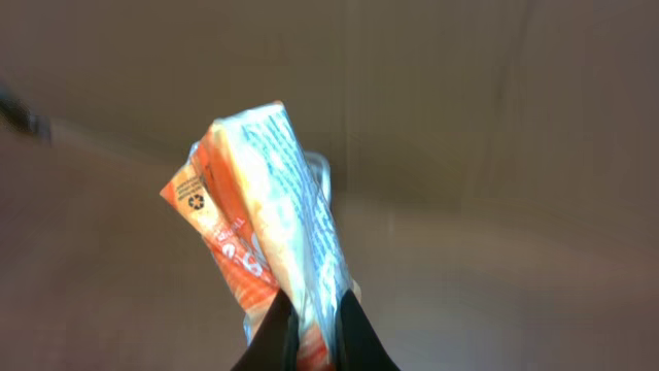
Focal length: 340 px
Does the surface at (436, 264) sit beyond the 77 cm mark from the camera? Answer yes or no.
No.

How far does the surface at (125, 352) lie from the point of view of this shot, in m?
0.351 m.

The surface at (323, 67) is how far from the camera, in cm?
33.4 cm.

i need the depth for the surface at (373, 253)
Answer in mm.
401 mm.

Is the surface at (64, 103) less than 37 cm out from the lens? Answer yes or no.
No.

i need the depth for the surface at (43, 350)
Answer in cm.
35.9 cm.

